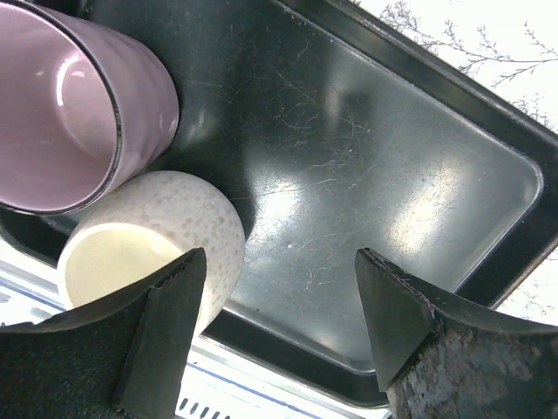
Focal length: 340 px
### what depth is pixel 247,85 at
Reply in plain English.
Pixel 247,85 sits about 21.3 cm away.

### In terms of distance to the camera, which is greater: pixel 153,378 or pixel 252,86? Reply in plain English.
That would be pixel 252,86.

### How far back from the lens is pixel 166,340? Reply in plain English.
Its depth is about 10.0 cm.

